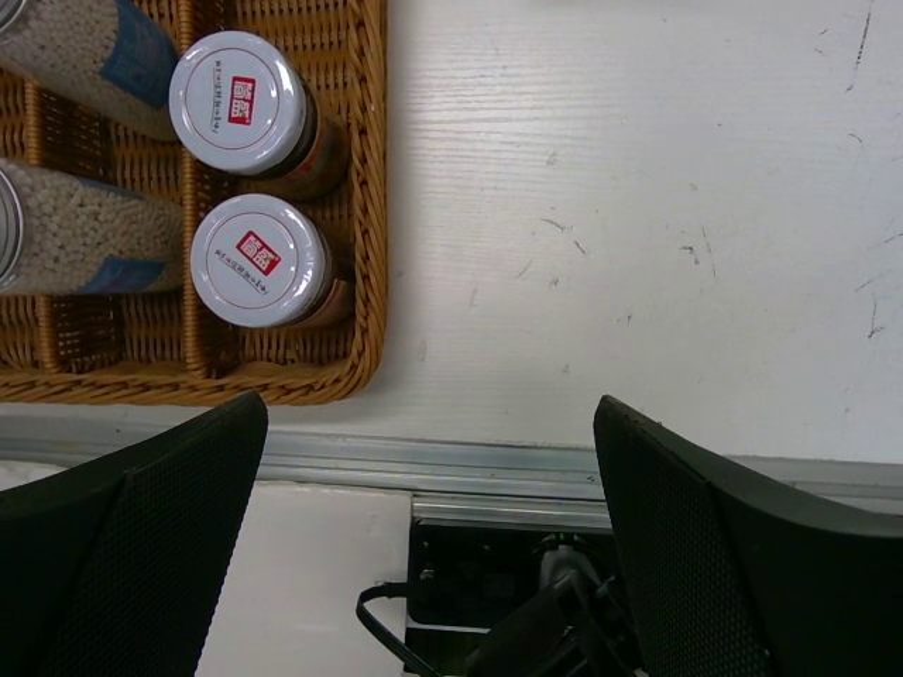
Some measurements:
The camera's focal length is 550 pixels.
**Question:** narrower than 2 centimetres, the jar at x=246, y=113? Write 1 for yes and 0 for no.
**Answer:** 0

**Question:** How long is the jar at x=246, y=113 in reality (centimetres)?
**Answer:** 9.8 centimetres

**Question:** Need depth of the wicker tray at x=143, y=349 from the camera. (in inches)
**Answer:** 14.3 inches

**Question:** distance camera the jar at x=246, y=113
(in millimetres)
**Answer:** 248 millimetres

